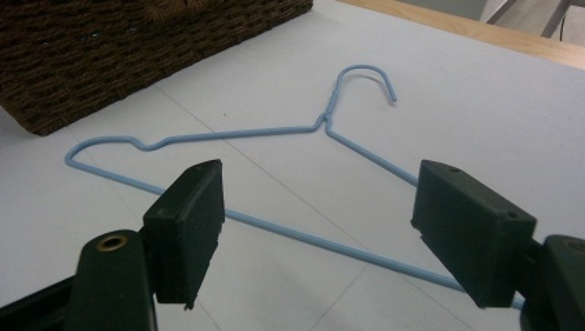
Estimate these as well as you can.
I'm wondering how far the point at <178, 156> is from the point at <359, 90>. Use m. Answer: 0.181 meters
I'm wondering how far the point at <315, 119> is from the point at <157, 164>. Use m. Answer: 0.140 meters
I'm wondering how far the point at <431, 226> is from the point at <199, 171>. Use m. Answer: 0.075 meters
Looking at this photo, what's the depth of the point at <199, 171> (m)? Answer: 0.092 meters
